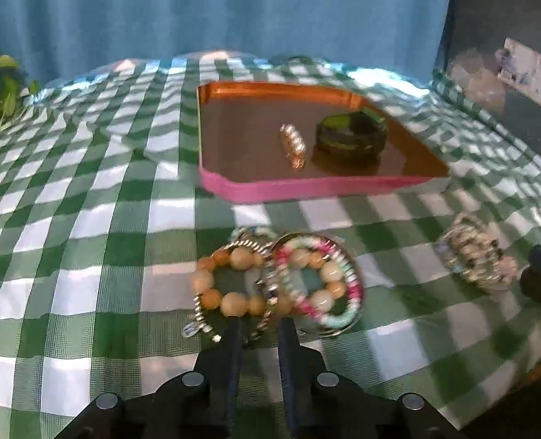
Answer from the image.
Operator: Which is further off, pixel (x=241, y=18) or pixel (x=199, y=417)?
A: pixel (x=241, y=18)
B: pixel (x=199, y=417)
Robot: A
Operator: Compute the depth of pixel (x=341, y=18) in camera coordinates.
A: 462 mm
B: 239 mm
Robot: A
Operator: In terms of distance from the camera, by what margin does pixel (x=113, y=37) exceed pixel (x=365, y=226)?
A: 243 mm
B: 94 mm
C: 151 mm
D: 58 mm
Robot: A
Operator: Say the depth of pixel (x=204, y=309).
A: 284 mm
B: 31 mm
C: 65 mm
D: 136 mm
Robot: D
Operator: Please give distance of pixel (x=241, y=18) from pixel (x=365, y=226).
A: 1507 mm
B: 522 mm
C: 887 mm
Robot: B
